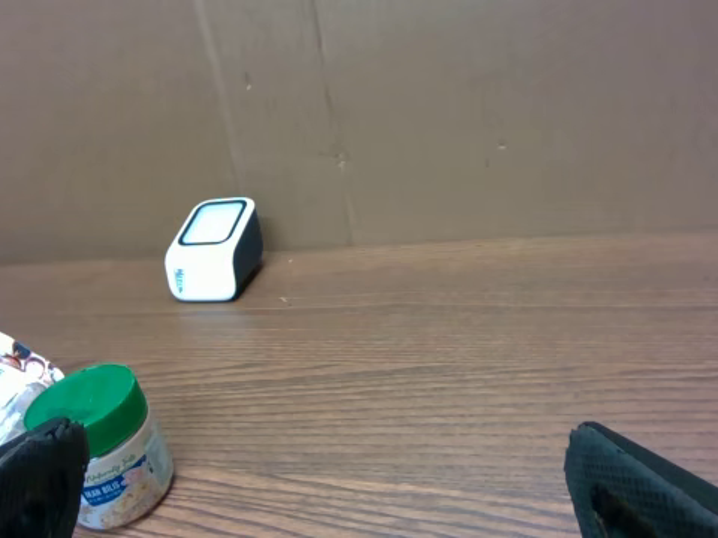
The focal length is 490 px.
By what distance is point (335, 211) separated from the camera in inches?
25.50

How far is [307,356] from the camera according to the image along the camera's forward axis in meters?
0.444

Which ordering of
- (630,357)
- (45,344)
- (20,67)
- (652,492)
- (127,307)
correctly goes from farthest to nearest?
1. (20,67)
2. (127,307)
3. (45,344)
4. (630,357)
5. (652,492)

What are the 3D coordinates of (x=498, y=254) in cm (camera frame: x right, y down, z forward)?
(16.3, -1.7, 57.7)

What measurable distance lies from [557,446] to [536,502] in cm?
4.7

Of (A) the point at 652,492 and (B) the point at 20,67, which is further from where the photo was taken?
(B) the point at 20,67

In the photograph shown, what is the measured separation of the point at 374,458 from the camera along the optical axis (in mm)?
328

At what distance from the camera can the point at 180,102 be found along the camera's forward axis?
24.55 inches

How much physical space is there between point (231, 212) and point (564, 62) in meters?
0.410

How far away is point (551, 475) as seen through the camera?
0.298 metres

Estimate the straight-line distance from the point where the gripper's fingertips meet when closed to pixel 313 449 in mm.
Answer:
265

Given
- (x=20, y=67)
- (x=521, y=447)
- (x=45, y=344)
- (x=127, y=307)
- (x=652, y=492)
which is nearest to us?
(x=652, y=492)

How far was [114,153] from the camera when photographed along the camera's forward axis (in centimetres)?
68.2

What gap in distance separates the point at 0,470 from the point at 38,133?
79.3cm

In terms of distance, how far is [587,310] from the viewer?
1.480 ft

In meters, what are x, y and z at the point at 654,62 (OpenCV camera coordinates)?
(0.297, -0.209, 0.497)

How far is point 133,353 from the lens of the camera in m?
0.490

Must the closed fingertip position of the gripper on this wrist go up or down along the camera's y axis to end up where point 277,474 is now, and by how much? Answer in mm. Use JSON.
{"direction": "down", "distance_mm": 105}

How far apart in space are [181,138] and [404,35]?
12.68 inches

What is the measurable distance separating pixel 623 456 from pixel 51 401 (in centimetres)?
31.9

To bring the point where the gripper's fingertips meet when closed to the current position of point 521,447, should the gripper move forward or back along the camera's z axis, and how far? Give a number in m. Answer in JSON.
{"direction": "forward", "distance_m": 0.226}

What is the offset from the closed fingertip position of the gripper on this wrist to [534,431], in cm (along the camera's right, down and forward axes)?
(12.2, 7.5, 23.6)

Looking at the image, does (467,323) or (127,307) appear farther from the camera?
(127,307)

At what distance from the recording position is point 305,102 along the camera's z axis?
23.18 inches

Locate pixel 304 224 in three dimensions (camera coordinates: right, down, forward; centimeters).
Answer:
(-7.6, -6.1, 66.6)

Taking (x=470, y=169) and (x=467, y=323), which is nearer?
(x=467, y=323)

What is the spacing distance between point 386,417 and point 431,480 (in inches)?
2.54
